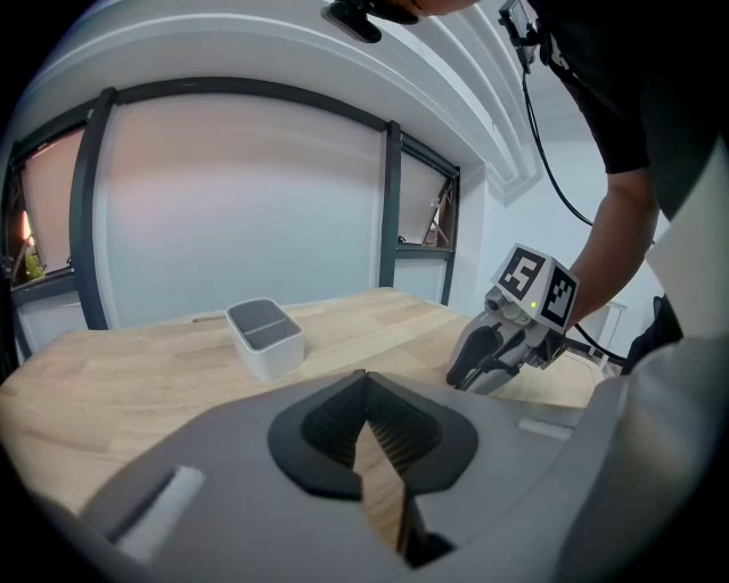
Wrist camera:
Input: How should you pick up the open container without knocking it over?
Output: Grip one side wall gently and lift straight up.
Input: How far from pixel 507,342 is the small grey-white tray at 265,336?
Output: ~0.348 m
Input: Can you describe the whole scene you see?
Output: A light wooden table stands in front of large frosted windows with dark frames, and a small pale container with a divider sits on it. On the right, a person in dark clothing reaches over the table, with a second gripper carrying black-and-white markers by their arm. My own gripper's dark jaws are at the bottom of the view.
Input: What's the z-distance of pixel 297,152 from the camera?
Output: ~0.726 m
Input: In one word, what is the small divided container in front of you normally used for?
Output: Storage
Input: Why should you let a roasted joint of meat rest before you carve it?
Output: So it keeps more of its juices.
